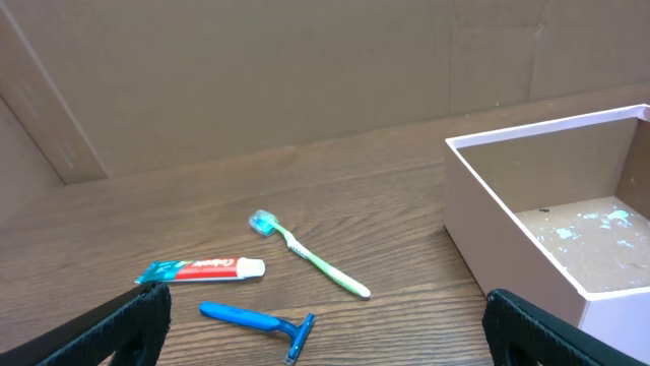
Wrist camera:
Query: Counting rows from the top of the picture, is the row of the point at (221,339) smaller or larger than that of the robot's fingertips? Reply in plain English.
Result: The row number is larger for the point at (221,339).
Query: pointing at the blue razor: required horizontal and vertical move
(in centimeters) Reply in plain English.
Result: The in-plane displacement between the gripper axis and the blue razor amounts to 6.8 centimetres to the left and 15.7 centimetres down.
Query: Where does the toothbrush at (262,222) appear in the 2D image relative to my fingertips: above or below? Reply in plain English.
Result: In the 2D image, the toothbrush at (262,222) is above the fingertips.
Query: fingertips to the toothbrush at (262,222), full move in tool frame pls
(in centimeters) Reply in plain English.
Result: The fingertips will meet the toothbrush at (262,222) after a gripper-frame move of 7.8 centimetres to the left, 14.9 centimetres down and 27.3 centimetres forward.
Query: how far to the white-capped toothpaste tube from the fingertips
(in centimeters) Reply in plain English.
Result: The white-capped toothpaste tube sits 27.2 centimetres from the gripper's fingertips.
